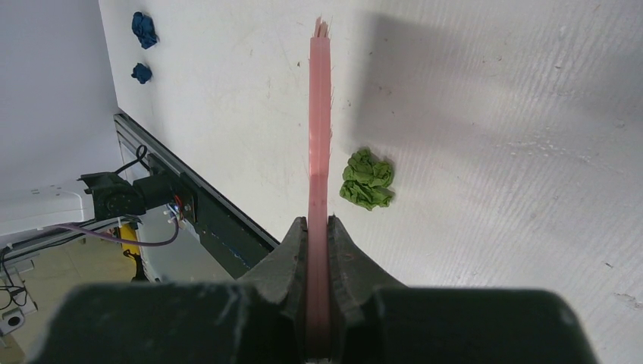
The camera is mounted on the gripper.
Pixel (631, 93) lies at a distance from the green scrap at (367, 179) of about 0.173m.
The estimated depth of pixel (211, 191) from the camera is 0.553m.
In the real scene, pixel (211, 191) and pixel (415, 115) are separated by 0.401m, point to point.
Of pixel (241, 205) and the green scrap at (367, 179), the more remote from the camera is pixel (241, 205).
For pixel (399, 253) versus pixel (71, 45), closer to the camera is pixel (399, 253).
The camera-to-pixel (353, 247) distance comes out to 0.102m.
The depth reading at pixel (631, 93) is 0.166m.
